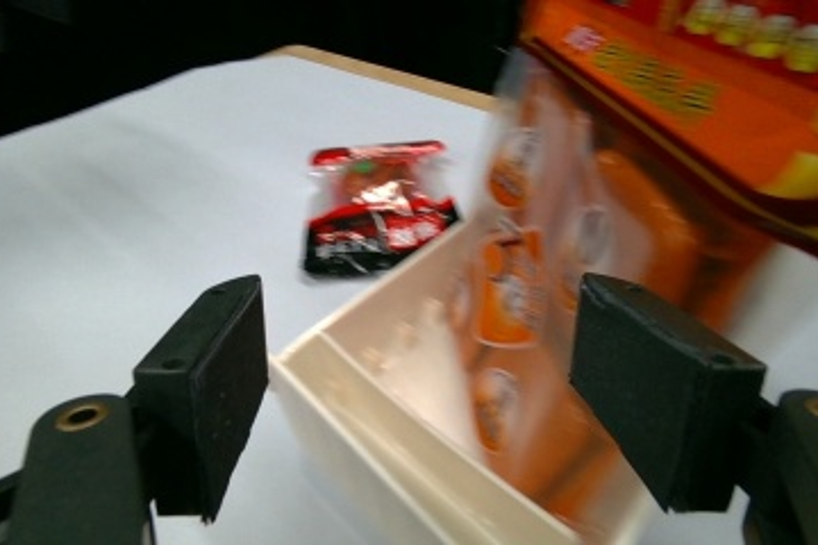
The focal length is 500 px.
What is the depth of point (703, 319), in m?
0.108
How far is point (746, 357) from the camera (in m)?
0.068
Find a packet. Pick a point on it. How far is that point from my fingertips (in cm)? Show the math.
Where the fingertips would meet: at (415, 301), depth ≈ 11.2 cm
Packet: at (382, 214), depth ≈ 36.8 cm
Forward = object depth - fingertip depth = 36.8 - 11.2 = 25.6 cm
Right of the fingertips ≈ -0.4 cm
Down from the fingertips ≈ -4.9 cm
Straight-line distance = √(forward² + right² + down²) = √(25.6² + (-0.4)² + (-4.9)²) = 26.1 cm
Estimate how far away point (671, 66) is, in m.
0.138
